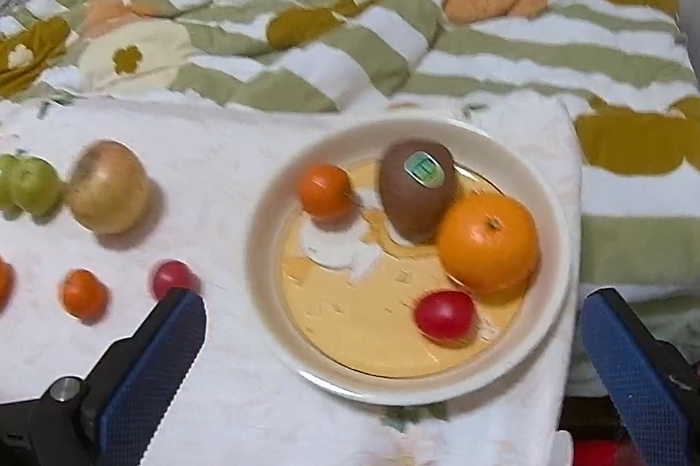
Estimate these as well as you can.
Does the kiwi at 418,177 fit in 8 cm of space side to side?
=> Yes
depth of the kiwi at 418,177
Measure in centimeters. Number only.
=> 27.1
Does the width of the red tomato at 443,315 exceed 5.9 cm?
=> No
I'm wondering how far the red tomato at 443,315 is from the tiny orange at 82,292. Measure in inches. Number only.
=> 9.7
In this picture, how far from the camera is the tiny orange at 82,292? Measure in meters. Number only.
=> 0.252
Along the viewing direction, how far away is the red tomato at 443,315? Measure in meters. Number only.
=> 0.231
